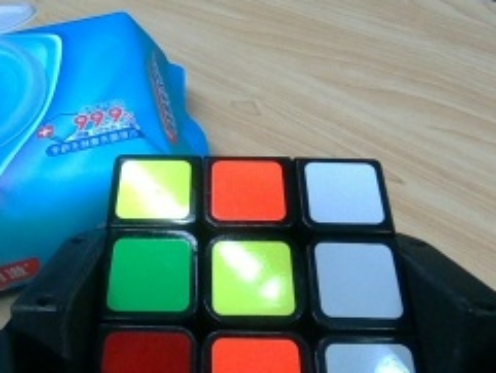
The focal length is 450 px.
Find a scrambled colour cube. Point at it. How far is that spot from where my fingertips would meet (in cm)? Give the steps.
Where the fingertips would meet: at (232, 266), depth: about 11.2 cm
Scrambled colour cube: at (252, 293), depth: about 7.2 cm
Forward = object depth - fingertip depth = 7.2 - 11.2 = -4.0 cm
Right of the fingertips: about 0.0 cm
Down from the fingertips: about 0.2 cm
Total distance = sqrt(forward^2 + right^2 + down^2) = sqrt((-4.0)^2 + 0.0^2 + 0.2^2) = 4.0 cm
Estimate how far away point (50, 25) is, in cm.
22.5
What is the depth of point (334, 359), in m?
0.067
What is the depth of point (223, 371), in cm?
6.6
